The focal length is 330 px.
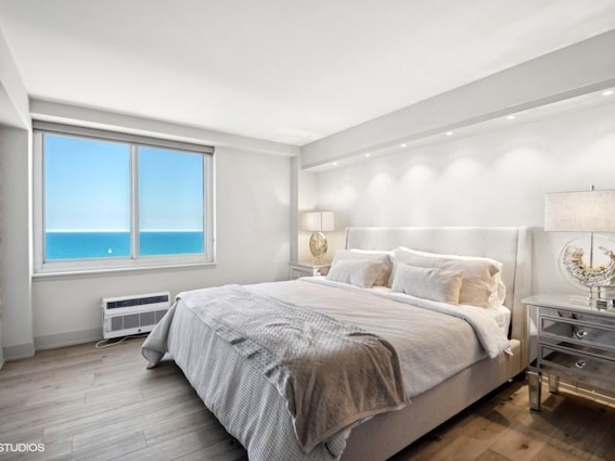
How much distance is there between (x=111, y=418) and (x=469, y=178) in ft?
11.7

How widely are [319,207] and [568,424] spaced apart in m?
3.67

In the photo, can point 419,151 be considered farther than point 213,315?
Yes

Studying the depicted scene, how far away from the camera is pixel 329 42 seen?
87.0 inches

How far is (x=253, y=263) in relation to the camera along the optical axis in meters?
4.65

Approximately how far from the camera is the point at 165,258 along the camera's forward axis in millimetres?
4112

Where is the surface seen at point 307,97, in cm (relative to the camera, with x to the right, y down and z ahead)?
(0, -127, 311)

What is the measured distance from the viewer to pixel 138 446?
6.03 feet

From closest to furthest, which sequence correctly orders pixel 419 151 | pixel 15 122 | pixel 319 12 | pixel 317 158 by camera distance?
1. pixel 319 12
2. pixel 15 122
3. pixel 419 151
4. pixel 317 158

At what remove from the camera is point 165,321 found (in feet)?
9.28

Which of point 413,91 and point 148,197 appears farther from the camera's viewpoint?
point 148,197

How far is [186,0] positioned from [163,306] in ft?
10.2

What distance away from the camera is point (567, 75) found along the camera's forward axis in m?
2.29

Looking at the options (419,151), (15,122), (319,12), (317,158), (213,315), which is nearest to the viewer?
(319,12)

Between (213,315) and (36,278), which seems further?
(36,278)

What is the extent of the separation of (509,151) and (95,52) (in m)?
3.41

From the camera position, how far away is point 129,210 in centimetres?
390

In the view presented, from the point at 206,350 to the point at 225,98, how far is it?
228 centimetres

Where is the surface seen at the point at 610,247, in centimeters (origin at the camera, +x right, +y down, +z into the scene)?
(218, 13, 243)

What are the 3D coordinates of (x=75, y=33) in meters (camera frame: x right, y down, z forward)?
(-1.49, -1.26, 2.05)

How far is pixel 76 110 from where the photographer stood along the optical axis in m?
3.24

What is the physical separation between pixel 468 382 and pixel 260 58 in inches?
105

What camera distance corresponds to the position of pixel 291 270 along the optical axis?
16.0 ft
